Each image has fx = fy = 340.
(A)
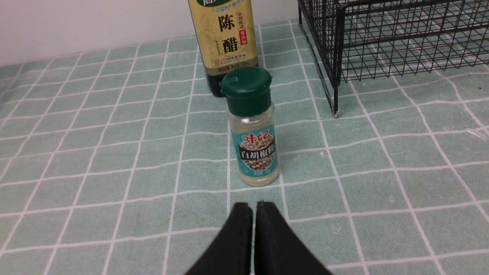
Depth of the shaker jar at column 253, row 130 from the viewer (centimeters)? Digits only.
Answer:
27
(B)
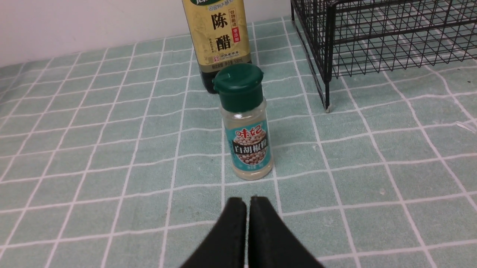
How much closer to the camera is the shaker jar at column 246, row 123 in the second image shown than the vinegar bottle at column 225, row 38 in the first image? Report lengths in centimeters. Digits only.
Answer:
10
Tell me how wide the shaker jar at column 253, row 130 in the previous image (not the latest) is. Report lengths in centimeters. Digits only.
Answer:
4
